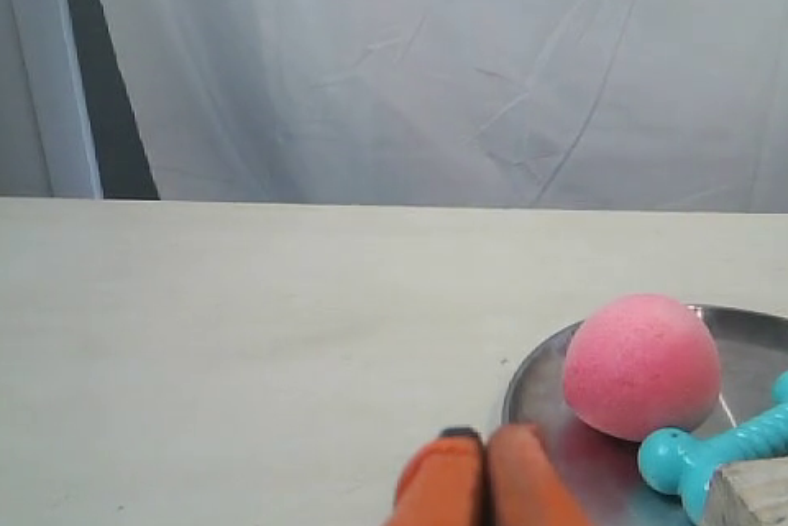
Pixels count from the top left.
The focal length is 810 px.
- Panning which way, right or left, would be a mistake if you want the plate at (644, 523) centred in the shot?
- left
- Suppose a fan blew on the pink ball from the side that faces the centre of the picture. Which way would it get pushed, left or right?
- right
